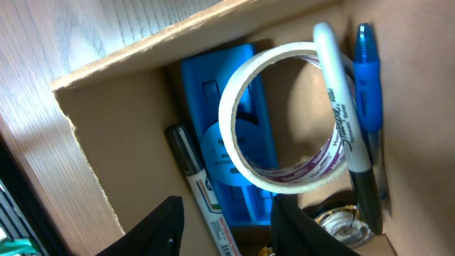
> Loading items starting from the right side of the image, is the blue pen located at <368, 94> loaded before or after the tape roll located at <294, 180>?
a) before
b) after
a
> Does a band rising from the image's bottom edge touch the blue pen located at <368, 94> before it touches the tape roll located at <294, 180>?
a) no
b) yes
a
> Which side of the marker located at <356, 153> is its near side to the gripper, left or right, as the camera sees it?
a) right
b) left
b
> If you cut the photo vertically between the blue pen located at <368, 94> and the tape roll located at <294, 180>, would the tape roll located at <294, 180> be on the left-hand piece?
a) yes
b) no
a
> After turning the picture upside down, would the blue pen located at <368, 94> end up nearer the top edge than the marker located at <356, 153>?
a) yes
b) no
b
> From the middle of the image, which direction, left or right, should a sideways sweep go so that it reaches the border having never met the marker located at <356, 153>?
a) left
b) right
a
